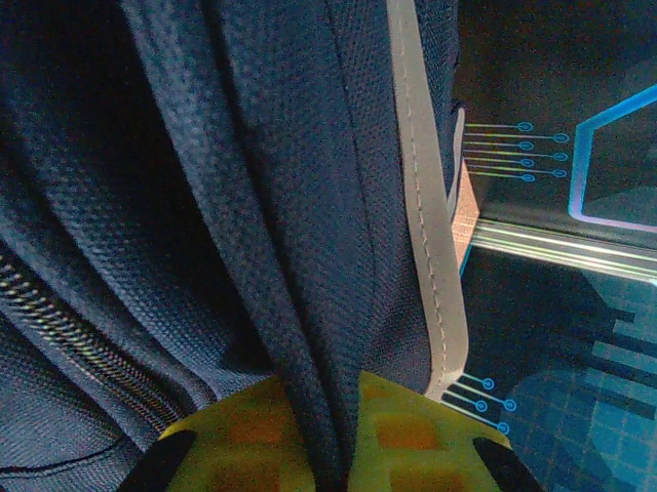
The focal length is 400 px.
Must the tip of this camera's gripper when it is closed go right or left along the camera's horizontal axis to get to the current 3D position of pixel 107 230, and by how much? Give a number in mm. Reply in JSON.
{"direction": "left", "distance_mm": 36}

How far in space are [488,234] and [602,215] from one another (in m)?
0.192

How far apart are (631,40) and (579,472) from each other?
1.796 ft

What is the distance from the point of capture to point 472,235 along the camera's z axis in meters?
0.748

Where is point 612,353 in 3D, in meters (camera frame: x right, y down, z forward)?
(0.428, 0.162, 0.595)

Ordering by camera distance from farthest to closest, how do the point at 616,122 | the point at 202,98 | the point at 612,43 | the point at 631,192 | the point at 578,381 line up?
the point at 578,381
the point at 631,192
the point at 616,122
the point at 612,43
the point at 202,98

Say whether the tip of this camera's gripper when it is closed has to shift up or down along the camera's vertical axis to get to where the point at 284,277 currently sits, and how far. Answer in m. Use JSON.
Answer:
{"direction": "up", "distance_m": 0.029}

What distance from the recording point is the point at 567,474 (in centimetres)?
55.9

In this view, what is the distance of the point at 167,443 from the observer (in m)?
0.060

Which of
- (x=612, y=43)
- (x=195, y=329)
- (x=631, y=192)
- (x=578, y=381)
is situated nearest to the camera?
(x=195, y=329)

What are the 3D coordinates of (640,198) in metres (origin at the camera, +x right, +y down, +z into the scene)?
(0.399, -0.060, 0.506)

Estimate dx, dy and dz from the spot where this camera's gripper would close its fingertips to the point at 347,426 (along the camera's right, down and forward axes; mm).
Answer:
(2, -5, -29)

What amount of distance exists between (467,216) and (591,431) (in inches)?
14.18

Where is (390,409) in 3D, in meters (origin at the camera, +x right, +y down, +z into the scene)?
(0.011, 0.029, 0.071)

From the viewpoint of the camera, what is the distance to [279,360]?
2.39 inches

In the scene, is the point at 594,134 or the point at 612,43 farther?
the point at 594,134

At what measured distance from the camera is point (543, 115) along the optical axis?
0.445m

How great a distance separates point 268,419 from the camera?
69 millimetres

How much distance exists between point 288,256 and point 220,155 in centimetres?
1.7

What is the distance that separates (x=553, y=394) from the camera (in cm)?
60.6

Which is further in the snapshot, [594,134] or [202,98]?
[594,134]

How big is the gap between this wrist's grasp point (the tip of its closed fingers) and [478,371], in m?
0.650

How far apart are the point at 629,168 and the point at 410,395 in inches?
20.91

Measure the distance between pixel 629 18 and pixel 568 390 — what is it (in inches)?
19.94

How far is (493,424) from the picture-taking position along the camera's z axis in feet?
2.045

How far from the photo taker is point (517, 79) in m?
0.412
